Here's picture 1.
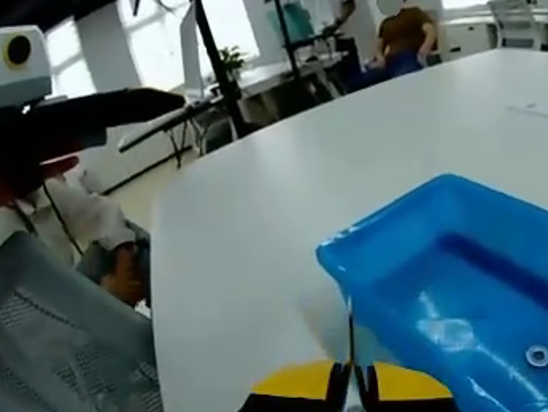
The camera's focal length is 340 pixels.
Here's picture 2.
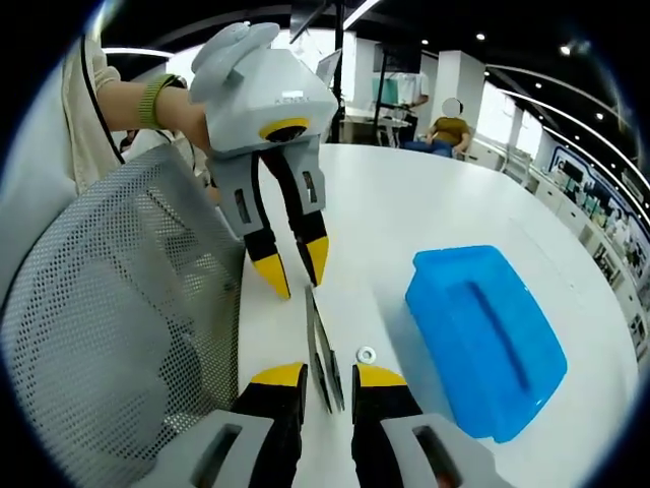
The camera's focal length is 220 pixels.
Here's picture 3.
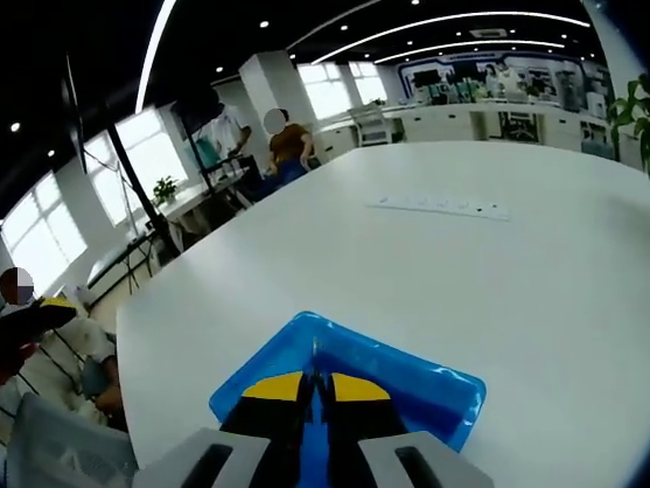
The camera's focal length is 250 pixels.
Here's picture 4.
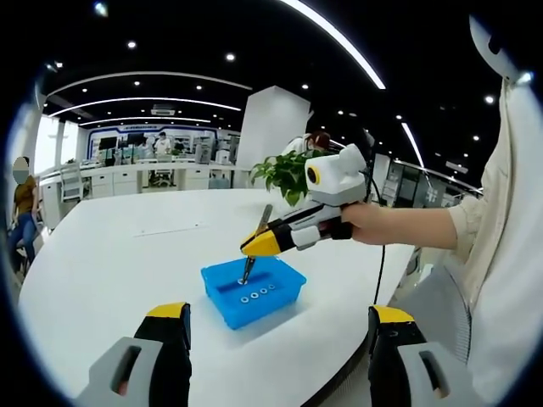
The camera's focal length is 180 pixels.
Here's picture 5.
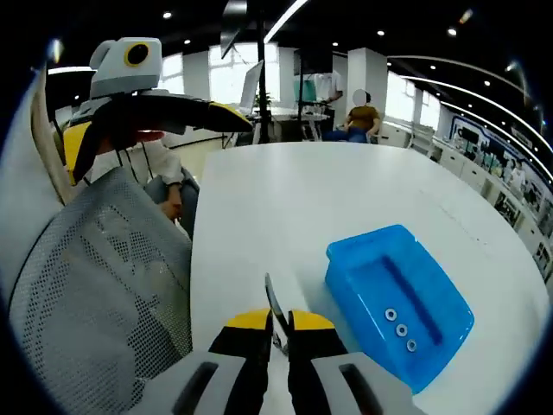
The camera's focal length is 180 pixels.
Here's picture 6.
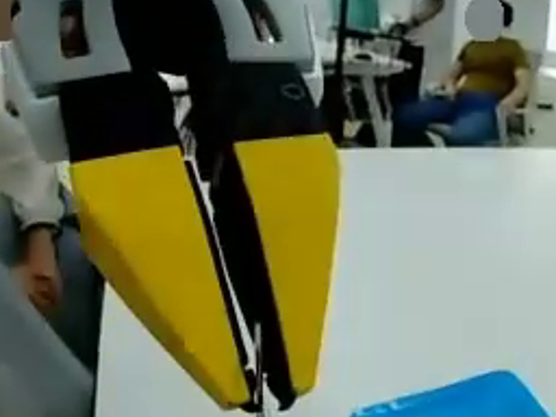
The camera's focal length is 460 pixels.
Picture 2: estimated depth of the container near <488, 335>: 165mm
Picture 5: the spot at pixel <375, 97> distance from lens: 2821mm
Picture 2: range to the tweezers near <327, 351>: 161mm
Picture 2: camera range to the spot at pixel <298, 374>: 90mm
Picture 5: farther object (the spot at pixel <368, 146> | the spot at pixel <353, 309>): The spot at pixel <368, 146>
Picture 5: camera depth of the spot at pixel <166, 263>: 198mm
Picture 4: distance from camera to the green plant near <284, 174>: 768mm
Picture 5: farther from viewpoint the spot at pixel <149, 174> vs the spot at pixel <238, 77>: The spot at pixel <238, 77>
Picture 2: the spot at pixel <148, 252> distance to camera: 135mm
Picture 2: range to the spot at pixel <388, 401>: 68mm
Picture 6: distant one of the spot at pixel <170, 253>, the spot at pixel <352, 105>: The spot at pixel <352, 105>
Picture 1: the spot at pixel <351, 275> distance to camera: 182mm
